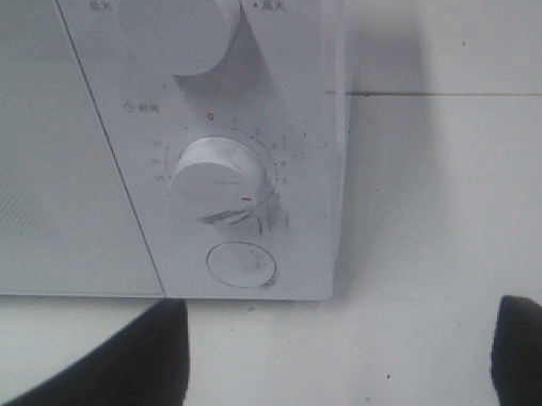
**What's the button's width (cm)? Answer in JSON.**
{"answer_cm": 3.6}

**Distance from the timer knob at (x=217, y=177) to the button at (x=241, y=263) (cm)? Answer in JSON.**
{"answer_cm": 7.3}

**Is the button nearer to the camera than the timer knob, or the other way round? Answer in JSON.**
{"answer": "timer knob"}

